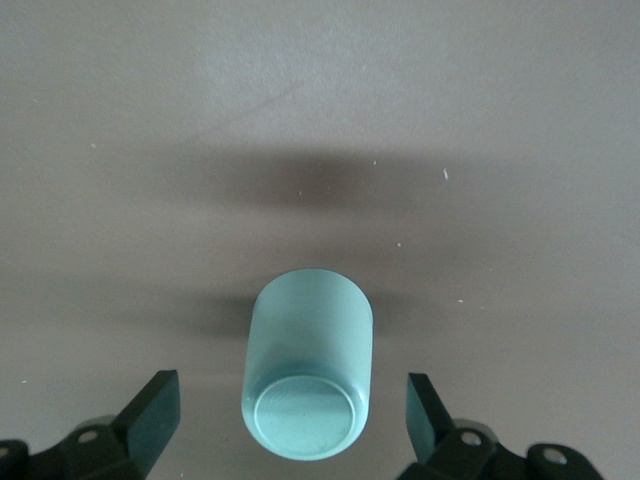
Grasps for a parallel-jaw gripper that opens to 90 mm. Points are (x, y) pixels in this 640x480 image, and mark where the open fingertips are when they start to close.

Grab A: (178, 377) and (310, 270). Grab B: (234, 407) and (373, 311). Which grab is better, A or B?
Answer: B

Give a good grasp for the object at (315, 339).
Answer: [[225, 359], [387, 369]]

